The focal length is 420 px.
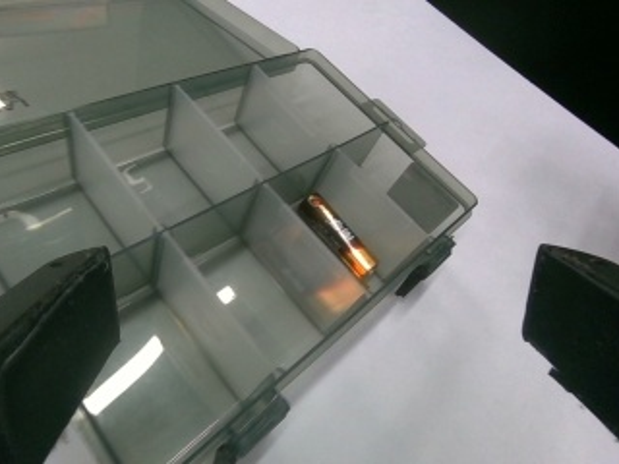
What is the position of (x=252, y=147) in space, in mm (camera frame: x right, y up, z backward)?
(-33, 48, -240)

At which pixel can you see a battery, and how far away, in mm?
(339, 236), 209 mm

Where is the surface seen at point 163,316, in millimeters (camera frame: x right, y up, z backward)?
(-59, -34, -167)

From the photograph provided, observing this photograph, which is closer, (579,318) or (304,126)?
(579,318)

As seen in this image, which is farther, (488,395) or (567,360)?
(488,395)

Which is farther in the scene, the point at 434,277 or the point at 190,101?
the point at 434,277

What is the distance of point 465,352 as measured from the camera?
217 mm

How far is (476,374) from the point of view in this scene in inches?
8.36

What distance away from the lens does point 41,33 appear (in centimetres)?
23.0

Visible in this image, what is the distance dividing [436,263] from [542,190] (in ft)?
0.592

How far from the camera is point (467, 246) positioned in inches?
10.36

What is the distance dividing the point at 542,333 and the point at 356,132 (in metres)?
0.183

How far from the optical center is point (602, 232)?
0.328 m

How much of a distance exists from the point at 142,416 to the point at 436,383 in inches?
5.16

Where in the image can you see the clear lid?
(33,68)

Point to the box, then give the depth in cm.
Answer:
[188,232], 15.7 cm

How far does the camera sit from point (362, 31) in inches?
14.64

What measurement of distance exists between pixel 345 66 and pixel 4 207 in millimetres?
254

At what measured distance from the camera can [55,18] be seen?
0.241 m

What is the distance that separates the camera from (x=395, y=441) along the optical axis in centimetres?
17.7
